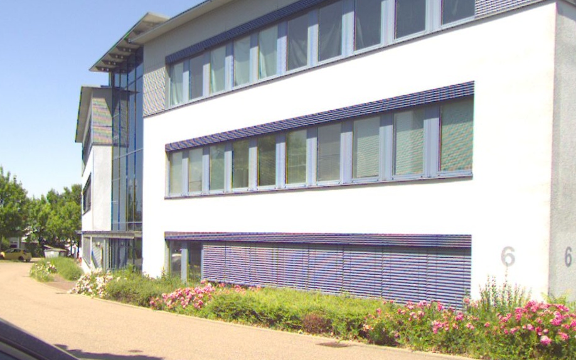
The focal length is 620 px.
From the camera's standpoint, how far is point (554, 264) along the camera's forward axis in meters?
13.3

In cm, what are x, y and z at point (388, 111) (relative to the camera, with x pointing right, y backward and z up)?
(238, -1645, 158)

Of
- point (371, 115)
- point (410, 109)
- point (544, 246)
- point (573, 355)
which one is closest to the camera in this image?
point (573, 355)

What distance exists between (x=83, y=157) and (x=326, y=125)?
35.9 m

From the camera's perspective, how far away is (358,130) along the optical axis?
17487 mm

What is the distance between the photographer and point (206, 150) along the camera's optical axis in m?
21.8

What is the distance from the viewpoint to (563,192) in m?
13.6

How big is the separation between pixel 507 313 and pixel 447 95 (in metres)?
5.78

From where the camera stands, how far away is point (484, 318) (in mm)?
10900

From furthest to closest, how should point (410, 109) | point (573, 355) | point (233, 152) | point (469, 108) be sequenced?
point (233, 152), point (410, 109), point (469, 108), point (573, 355)

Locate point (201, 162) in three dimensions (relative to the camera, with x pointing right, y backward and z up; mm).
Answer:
(-3065, -21990, 617)

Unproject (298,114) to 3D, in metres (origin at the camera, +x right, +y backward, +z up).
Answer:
(0.21, -18.51, 1.79)

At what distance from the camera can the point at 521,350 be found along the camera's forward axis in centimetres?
977

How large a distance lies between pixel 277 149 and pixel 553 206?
8012 mm

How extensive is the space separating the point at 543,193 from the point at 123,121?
23377mm

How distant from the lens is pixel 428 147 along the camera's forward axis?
15.6 m

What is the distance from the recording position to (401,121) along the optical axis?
1619cm

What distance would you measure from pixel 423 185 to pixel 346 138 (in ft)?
9.03

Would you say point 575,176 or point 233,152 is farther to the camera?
point 233,152

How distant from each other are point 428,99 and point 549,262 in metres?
4.41

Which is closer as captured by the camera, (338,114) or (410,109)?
(410,109)

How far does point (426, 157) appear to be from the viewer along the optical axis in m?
15.6

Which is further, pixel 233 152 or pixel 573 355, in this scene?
pixel 233 152
